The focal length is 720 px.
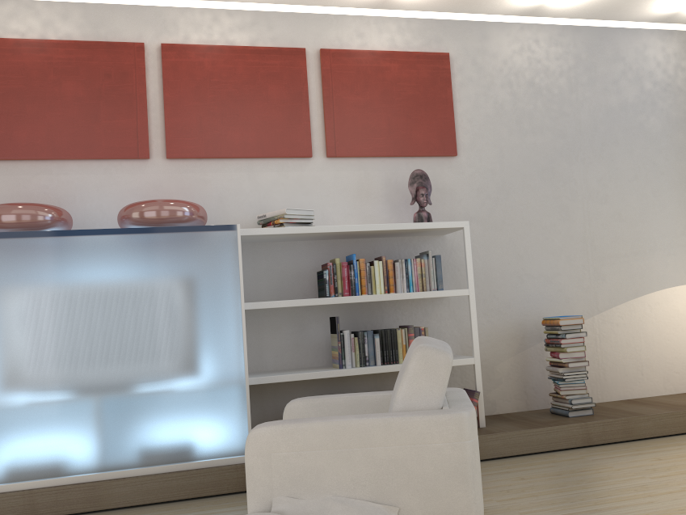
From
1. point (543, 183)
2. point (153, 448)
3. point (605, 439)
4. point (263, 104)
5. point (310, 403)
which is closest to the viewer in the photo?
point (310, 403)

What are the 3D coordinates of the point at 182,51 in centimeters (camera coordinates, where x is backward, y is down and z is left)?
(-494, -141, 110)

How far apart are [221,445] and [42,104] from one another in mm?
2481

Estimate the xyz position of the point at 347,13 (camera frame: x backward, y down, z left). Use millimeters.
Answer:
(-5303, -1806, -37)

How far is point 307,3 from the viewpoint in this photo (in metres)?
5.20

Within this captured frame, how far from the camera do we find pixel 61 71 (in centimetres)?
474

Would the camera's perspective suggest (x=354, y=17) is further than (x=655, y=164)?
No

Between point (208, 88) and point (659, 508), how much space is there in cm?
373

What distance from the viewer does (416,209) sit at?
5288mm

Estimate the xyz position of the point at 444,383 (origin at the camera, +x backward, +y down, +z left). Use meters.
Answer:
(-2.90, 0.51, -0.41)

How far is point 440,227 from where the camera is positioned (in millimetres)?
4834

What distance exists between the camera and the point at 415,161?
532cm

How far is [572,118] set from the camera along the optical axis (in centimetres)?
568

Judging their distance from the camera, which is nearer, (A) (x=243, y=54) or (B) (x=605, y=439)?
(B) (x=605, y=439)

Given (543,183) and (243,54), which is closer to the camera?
(243,54)

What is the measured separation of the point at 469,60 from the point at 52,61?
2.99m

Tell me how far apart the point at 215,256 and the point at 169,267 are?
27cm

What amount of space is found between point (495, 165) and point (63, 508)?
3731 millimetres

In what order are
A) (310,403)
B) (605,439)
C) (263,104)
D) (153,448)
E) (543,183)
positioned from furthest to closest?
(543,183), (263,104), (605,439), (153,448), (310,403)

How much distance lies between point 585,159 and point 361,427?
3.73m

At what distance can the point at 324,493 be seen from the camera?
2.77 meters

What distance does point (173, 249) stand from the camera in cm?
418

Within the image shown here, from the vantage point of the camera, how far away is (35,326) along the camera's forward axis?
3969 mm
